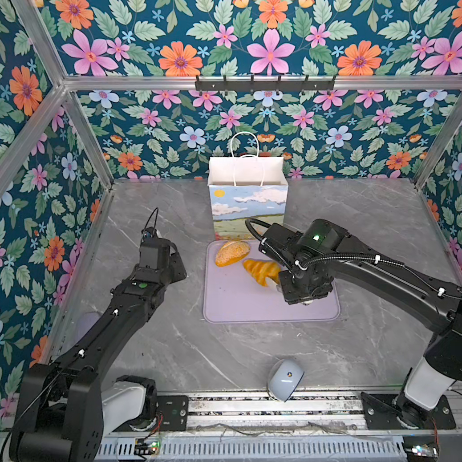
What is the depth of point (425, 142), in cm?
113.9
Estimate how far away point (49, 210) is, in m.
0.944
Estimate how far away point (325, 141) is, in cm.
113.9
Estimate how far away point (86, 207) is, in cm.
114.4
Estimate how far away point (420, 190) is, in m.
1.270
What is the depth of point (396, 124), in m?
1.081
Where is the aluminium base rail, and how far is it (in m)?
(307, 412), 0.771 m
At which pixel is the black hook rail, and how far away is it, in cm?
(225, 86), 93.9 cm
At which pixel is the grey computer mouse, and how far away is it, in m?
(285, 376), 0.726 m
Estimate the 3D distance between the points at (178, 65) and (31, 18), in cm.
36.4
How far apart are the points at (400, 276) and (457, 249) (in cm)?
75.6
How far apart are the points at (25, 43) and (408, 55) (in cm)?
101.1
